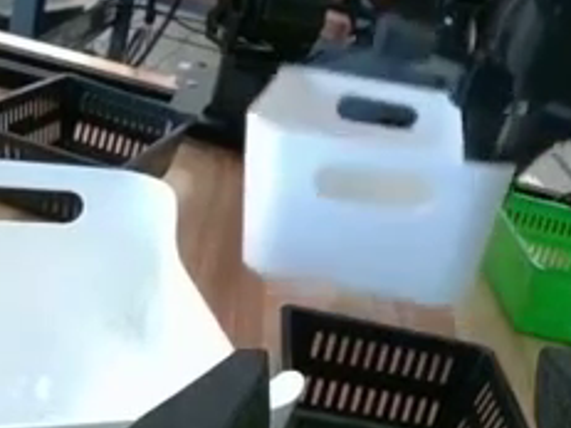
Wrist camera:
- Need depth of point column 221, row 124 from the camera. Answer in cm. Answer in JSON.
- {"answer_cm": 74.9}
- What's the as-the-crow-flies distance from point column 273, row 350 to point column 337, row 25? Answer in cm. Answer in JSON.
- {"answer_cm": 37.6}
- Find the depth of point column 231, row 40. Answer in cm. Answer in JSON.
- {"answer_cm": 74.1}
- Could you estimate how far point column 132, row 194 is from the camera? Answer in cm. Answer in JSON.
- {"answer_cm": 41.8}
